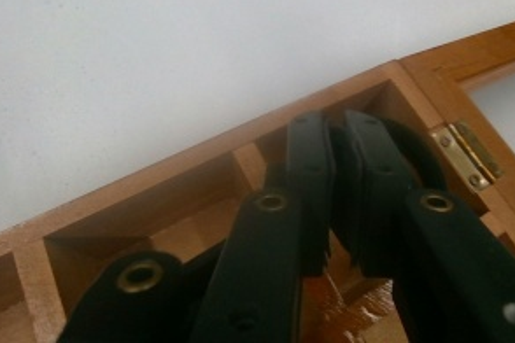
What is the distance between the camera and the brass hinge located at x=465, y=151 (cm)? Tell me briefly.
13.0 centimetres, roughly.
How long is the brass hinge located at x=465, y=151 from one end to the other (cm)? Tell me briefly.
Probably 2.4 centimetres.
